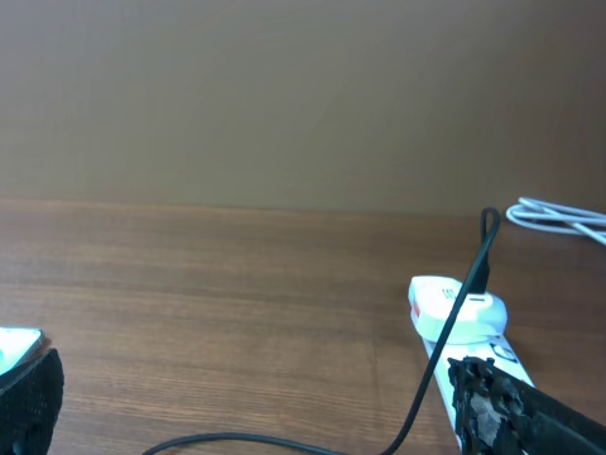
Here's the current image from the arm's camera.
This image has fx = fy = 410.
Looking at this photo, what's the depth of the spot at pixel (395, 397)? 322 mm or so.
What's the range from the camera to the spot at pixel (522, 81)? Its depth is about 561 mm.
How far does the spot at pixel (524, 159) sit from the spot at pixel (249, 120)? It comes to 392 mm.
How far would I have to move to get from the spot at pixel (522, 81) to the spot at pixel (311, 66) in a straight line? Looks like 275 mm.
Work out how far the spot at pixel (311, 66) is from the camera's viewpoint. About 547 mm.
